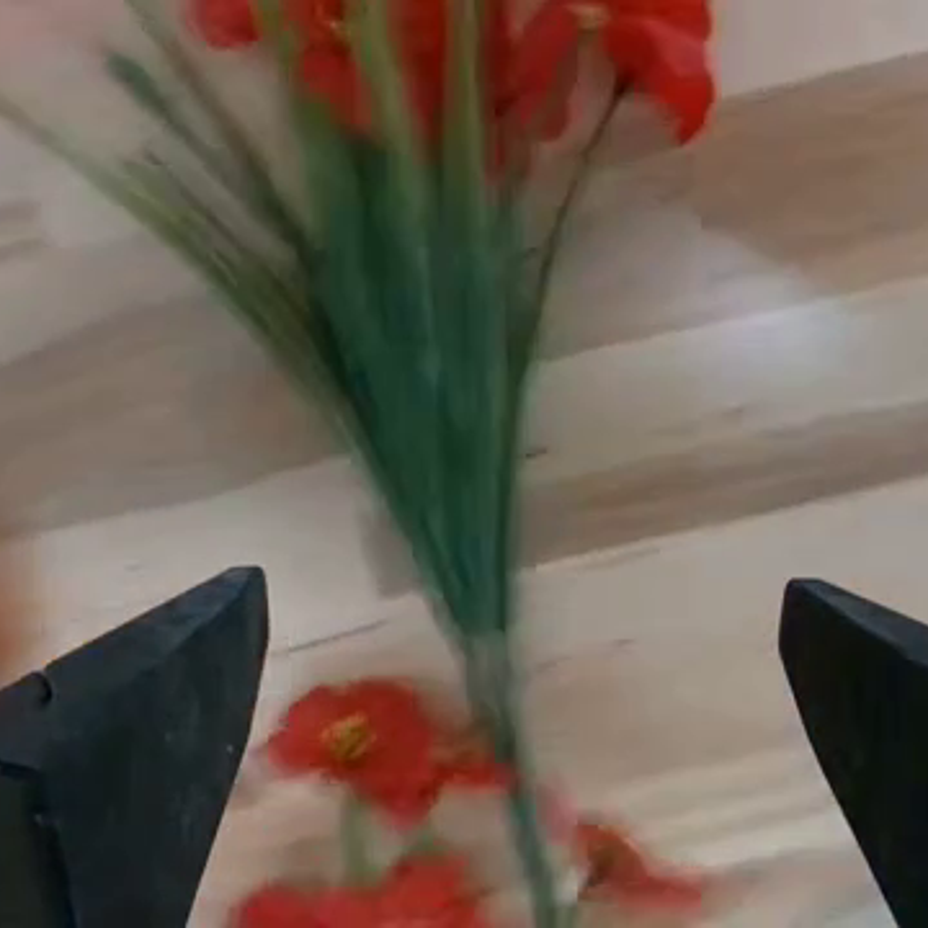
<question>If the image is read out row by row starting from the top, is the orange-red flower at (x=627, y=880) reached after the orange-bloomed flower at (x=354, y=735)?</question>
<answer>yes</answer>
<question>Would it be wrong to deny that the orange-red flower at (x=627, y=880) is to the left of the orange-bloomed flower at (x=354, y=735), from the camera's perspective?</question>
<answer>no</answer>
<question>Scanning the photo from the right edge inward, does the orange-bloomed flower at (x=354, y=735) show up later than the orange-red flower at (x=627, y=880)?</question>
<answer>yes</answer>
